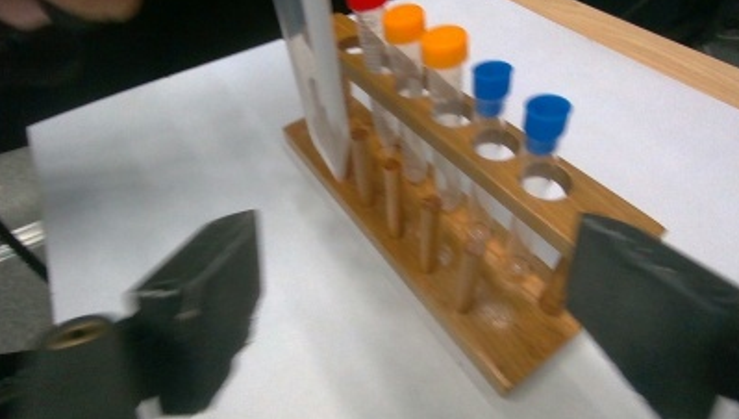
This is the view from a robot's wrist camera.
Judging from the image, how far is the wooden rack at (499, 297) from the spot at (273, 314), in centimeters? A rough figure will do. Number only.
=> 13
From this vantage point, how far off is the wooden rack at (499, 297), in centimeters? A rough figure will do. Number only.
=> 21
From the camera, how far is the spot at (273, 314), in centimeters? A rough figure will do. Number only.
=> 23
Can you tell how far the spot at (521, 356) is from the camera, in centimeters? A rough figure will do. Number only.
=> 19
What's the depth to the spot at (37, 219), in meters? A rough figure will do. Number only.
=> 1.21
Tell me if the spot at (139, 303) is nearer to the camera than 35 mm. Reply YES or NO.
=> NO.
